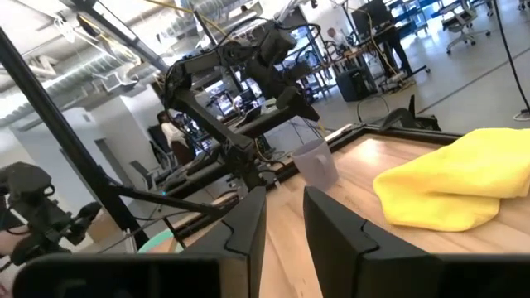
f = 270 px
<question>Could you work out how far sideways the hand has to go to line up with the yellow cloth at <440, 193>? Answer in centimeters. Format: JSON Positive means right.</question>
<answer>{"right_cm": 24.3}</answer>
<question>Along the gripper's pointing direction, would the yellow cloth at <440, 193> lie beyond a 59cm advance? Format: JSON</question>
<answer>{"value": false}</answer>
